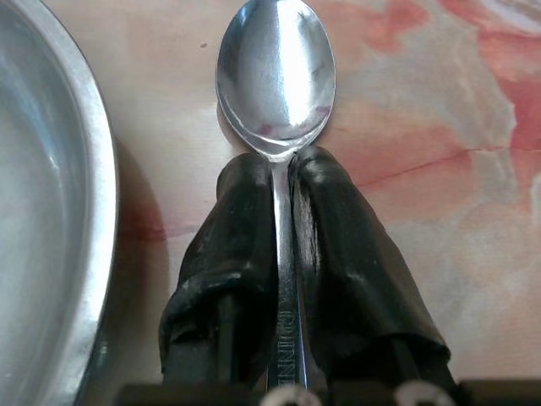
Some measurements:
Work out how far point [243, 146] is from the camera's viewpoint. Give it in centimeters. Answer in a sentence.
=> The camera is separated from point [243, 146] by 11.1 cm.
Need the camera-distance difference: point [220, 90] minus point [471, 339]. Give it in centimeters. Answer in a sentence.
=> With point [471, 339] set to zero depth, point [220, 90] sits at 2.2 cm.
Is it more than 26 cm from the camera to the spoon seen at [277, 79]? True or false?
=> false
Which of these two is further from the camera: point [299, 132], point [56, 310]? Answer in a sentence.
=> For point [299, 132] versus point [56, 310], the deeper object is point [299, 132].
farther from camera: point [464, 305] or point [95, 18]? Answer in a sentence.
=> Between point [95, 18] and point [464, 305], the one that lies farther from the camera is point [95, 18].
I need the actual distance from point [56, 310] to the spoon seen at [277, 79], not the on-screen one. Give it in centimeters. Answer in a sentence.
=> The Euclidean distance from point [56, 310] to the spoon seen at [277, 79] measures 9.1 cm.
